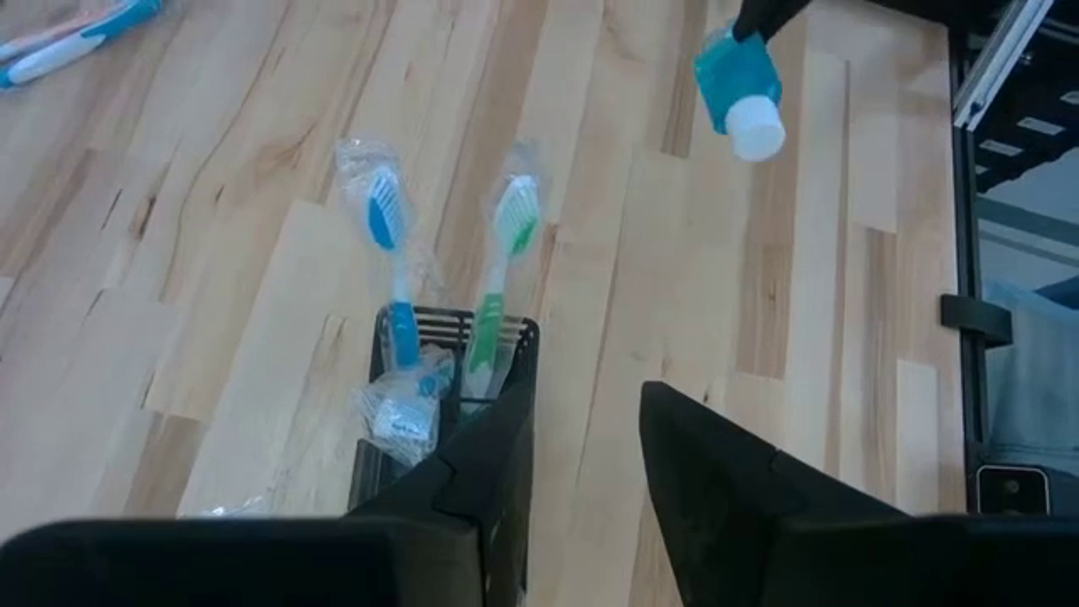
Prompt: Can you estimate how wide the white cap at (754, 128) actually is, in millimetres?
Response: 22 mm

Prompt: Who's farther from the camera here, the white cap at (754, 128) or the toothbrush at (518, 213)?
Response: The white cap

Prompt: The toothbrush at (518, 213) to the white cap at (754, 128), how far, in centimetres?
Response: 13.3 cm

